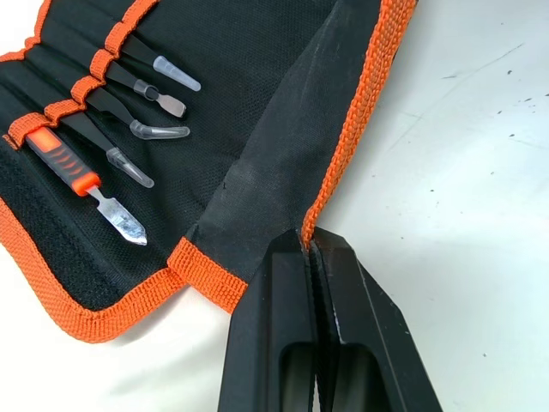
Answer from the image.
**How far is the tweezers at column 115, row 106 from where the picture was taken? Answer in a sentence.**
Seen from the camera, the tweezers at column 115, row 106 lie at a depth of 6 inches.

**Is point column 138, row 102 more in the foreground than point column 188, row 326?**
No.

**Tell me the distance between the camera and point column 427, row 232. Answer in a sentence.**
The scene depth at point column 427, row 232 is 4 inches.

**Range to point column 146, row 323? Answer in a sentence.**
Looking through the camera, point column 146, row 323 is about 5 inches away.

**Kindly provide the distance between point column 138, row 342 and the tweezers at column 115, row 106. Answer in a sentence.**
The direct distance between point column 138, row 342 and the tweezers at column 115, row 106 works out to 4 inches.

